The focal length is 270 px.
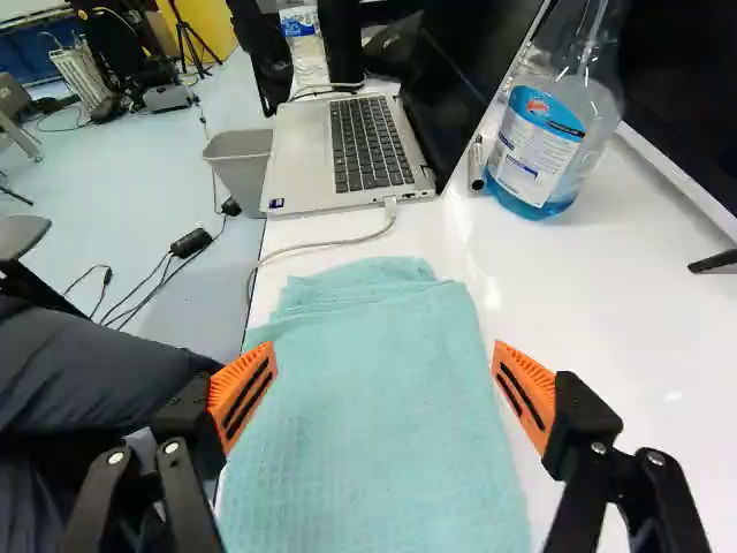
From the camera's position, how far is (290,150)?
16.23 inches

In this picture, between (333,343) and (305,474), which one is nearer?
(305,474)

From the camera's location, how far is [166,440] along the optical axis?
0.103m

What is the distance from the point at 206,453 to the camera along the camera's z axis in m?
0.114

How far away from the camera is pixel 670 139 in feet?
1.014

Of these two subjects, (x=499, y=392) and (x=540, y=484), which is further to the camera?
(x=499, y=392)

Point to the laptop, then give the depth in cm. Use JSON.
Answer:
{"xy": [297, 161], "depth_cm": 39.4}

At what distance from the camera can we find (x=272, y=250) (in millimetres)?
311

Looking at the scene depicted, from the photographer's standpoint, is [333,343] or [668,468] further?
[333,343]

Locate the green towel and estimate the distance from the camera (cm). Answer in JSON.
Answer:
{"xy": [380, 462], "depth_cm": 18.7}

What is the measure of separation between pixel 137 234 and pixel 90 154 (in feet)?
4.370

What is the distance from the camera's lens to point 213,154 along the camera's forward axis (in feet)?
4.286

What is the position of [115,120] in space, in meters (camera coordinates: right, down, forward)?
(-2.426, -1.541, 2.456)

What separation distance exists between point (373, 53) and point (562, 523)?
75.3 cm

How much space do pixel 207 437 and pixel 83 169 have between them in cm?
299.5

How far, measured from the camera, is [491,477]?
0.588 ft

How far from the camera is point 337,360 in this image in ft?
0.758

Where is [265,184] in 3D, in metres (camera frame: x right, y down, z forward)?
(-0.150, -0.135, 0.362)

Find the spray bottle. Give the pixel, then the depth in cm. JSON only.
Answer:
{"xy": [536, 156], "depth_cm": 27.3}

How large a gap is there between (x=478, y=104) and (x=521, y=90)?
0.133 feet
